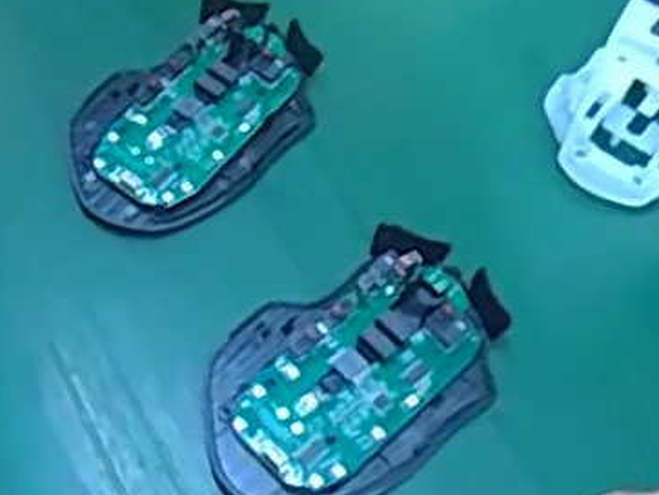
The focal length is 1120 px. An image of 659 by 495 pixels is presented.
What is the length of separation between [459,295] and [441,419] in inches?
1.81

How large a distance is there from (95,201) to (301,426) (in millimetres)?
118

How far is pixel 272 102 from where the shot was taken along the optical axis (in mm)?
455

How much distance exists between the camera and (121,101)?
0.45m

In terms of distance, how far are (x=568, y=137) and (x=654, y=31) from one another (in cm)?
5.3

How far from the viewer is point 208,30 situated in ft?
1.50

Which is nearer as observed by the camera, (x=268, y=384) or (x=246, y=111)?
(x=268, y=384)

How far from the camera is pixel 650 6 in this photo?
46.1cm

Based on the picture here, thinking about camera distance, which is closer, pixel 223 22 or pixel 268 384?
pixel 268 384

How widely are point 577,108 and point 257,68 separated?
12.7cm

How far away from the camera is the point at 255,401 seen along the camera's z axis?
385mm

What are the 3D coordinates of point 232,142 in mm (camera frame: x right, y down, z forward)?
(-39, -41, 442)

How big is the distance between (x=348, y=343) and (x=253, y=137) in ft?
0.32

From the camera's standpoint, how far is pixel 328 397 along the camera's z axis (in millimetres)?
388

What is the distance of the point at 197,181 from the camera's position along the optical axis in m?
0.43

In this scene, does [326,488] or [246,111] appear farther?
[246,111]

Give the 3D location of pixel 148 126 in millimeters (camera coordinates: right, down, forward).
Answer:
(-72, -48, 438)

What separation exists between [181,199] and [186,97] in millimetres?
46

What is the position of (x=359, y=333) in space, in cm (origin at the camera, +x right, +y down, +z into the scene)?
(1.0, 3.0, 40.2)

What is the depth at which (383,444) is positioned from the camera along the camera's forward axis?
1.270ft

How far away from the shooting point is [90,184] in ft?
1.40
